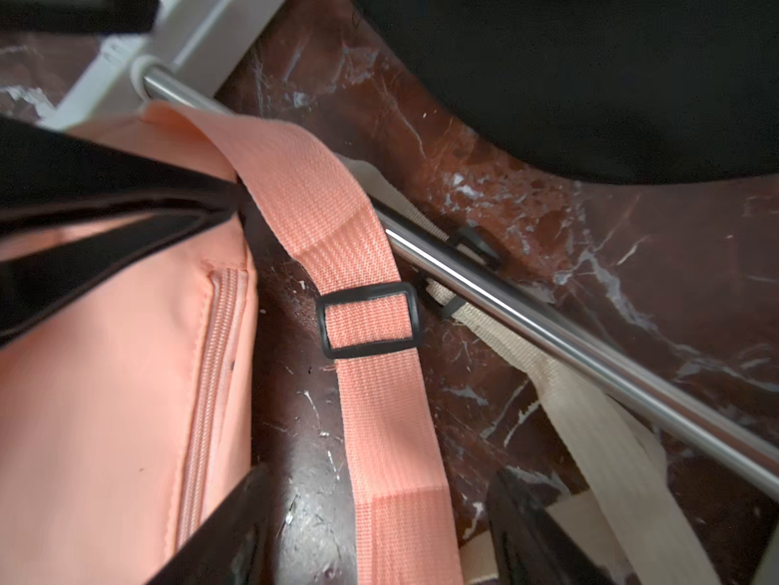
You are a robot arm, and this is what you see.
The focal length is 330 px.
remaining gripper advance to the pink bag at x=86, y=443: 0.04 m
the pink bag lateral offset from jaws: 0.13 m left
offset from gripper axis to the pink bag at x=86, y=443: 0.13 m left, 0.03 m down
